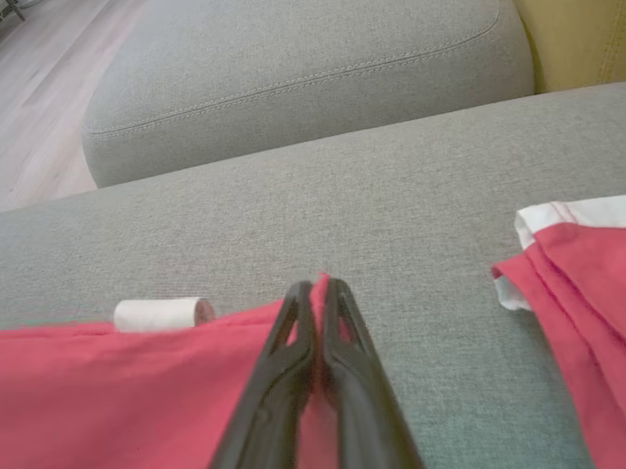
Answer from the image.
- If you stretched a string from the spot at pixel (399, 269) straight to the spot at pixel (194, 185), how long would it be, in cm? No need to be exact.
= 18
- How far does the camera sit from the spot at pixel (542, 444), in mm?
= 137
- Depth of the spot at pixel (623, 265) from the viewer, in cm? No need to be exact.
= 13
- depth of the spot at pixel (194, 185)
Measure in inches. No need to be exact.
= 12
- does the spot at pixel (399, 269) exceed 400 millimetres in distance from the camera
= Nope.
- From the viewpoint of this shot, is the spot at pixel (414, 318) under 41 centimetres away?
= Yep.
